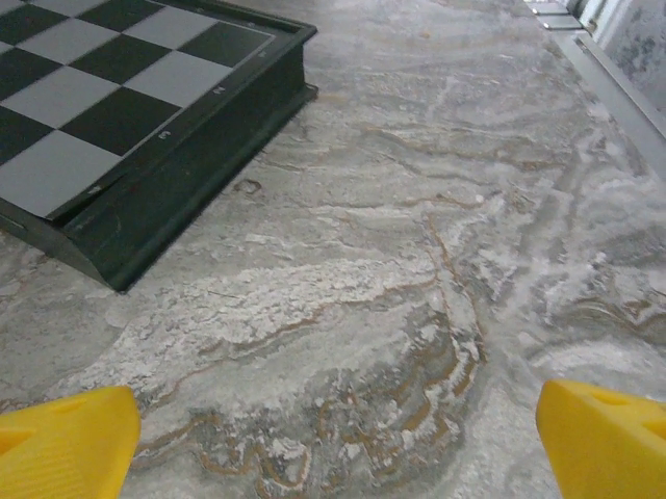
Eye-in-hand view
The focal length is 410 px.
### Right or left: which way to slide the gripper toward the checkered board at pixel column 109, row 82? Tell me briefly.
Left, that's it.

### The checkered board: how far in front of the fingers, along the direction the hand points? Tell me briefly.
Something like 15.2 centimetres.

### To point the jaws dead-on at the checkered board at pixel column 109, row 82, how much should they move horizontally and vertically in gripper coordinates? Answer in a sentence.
Move 11.4 centimetres to the left and 6.2 centimetres up.

